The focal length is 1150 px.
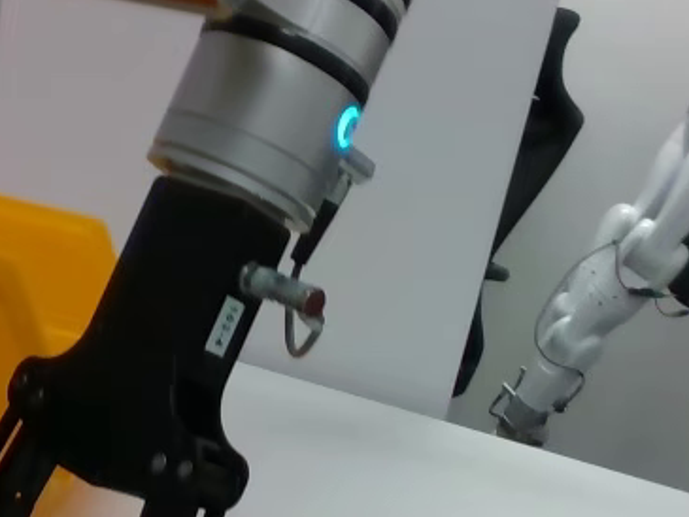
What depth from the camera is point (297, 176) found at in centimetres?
34.8

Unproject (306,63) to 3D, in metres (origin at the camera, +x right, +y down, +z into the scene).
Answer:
(-0.011, -0.059, 0.349)

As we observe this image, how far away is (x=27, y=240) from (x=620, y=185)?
201.4cm

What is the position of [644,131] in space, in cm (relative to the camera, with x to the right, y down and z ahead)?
(61.0, -25.9, 241.7)

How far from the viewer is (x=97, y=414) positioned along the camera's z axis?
0.336m

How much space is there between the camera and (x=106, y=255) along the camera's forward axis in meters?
0.573

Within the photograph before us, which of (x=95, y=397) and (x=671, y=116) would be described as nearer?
(x=95, y=397)

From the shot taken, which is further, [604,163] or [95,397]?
[604,163]

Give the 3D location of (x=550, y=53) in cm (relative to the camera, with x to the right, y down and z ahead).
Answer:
(38.6, -38.6, 222.8)

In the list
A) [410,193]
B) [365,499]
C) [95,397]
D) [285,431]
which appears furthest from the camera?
[410,193]

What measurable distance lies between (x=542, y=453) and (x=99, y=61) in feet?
1.395

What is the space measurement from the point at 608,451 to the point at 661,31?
0.882 meters

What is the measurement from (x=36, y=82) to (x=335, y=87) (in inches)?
21.95

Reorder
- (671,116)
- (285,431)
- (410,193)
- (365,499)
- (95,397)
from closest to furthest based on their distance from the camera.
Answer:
(95,397) → (365,499) → (285,431) → (410,193) → (671,116)

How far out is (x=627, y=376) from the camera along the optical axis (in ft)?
8.140

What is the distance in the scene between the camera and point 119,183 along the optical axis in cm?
85.8

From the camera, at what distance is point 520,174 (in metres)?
2.199

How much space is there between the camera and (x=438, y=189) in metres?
0.826

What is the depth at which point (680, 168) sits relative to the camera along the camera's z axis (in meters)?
1.973

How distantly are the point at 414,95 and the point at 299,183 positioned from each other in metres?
0.484

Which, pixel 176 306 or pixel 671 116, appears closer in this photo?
pixel 176 306

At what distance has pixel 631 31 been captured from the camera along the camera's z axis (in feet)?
7.836

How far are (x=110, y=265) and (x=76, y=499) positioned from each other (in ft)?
0.392
